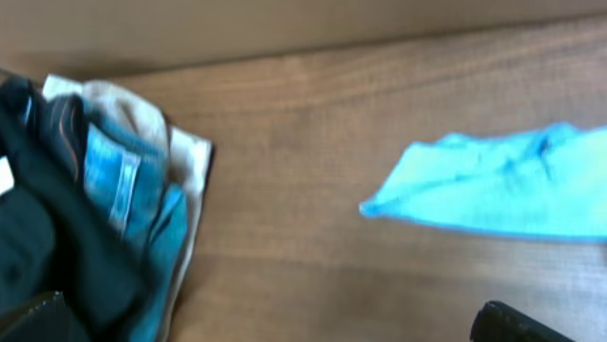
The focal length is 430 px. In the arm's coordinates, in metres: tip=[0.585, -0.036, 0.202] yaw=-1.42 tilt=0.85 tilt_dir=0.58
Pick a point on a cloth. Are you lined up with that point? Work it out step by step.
Cloth: at (556, 182)
Going straight down, the gripper lands at: (409, 304)
Error right in the picture: about 0.087 m
Error up in the picture: about 0.065 m
Picture right, in the arm's axes = (cos(yaw), sin(yaw)) = (cos(-1.42), sin(-1.42)) = (0.150, -0.989)
Picture up, in the arm's axes = (-sin(yaw), cos(yaw)) = (0.989, 0.150)
Move = error right * picture right + error up * picture up = 0.087 * (0.150, -0.989) + 0.065 * (0.989, 0.150) = (0.077, -0.076) m
New position = tip + move = (0.585, -0.036) + (0.077, -0.076) = (0.662, -0.112) m
Distance to move = sqrt(0.077^2 + (-0.076)^2) = 0.108 m
Lined up (within 0.02 m)? 0.108 >= 0.02, so no
